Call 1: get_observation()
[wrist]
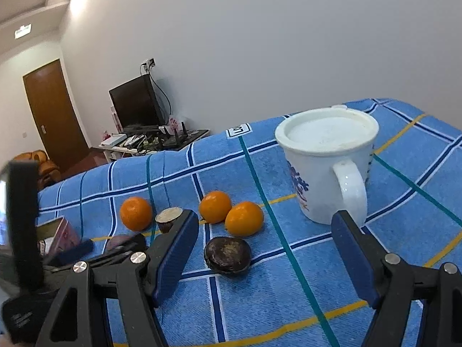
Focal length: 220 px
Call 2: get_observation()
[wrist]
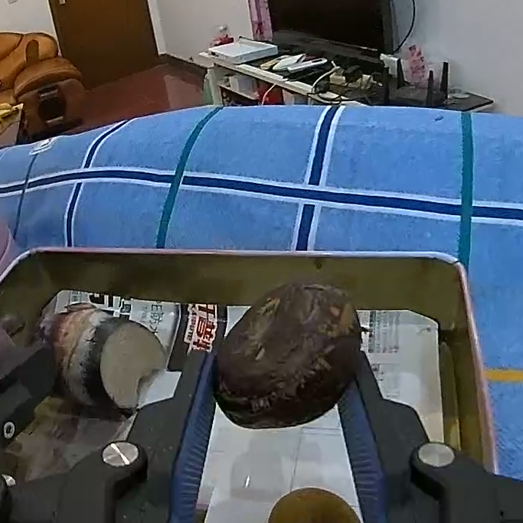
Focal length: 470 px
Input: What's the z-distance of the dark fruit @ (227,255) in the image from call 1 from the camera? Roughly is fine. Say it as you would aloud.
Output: eighteen centimetres
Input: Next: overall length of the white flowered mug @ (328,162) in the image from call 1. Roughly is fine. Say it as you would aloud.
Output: thirteen centimetres
